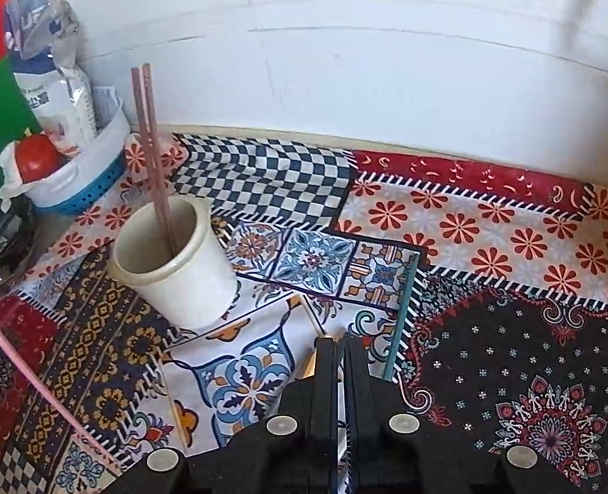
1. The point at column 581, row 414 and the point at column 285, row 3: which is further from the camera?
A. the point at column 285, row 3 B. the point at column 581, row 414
A.
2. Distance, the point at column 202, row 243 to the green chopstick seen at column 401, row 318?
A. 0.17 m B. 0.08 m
A.
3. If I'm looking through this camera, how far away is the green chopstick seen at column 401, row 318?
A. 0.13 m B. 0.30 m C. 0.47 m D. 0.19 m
B.
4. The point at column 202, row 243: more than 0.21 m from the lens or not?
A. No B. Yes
B.
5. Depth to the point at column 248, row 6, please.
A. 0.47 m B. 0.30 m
B.
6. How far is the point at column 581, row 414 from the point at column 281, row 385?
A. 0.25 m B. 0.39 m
A.
